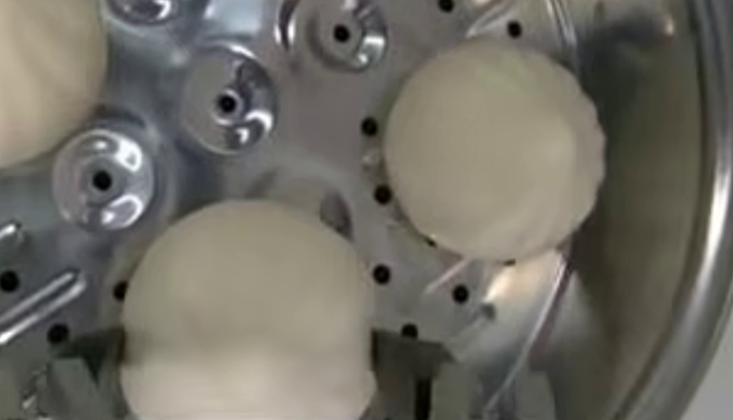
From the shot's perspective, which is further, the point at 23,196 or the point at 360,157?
the point at 360,157

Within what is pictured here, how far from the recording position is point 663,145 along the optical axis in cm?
28.4

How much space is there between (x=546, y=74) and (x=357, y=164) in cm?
7.0

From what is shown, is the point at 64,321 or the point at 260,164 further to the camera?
the point at 260,164

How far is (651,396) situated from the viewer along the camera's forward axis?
245mm

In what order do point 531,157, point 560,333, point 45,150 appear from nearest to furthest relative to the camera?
1. point 45,150
2. point 531,157
3. point 560,333

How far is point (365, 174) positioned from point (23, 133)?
0.123 metres

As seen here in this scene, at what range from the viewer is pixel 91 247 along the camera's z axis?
253mm

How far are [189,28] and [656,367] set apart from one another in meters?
0.180

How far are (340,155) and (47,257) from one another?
0.109 m

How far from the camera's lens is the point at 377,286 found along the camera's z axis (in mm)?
295

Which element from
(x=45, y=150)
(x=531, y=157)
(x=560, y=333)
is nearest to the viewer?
(x=45, y=150)

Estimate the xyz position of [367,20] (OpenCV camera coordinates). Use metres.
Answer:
(0.000, -0.071, 0.301)

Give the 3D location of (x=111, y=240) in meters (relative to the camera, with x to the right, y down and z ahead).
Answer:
(-0.084, 0.010, 0.255)

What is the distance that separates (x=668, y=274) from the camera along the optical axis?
26.9cm

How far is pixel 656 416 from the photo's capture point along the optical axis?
24.2 centimetres

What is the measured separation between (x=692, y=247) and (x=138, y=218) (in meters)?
0.172

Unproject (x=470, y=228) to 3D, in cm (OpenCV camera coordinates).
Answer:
(3.3, 0.6, 27.9)

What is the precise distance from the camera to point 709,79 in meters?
0.272

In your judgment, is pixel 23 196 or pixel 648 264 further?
pixel 648 264

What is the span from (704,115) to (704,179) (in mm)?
21

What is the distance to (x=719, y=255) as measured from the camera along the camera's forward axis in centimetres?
25.6

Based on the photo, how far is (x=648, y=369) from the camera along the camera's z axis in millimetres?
252
